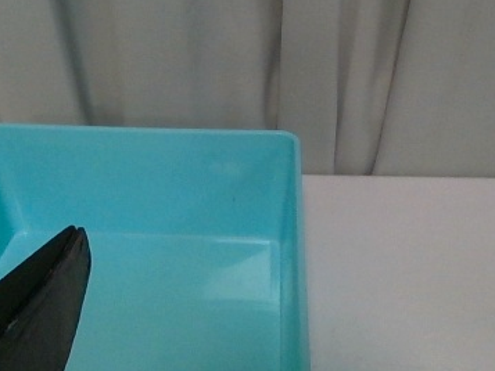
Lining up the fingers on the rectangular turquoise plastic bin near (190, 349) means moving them 5.1 cm to the left and 25.3 cm down.
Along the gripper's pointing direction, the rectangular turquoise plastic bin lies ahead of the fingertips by 16.5 cm.
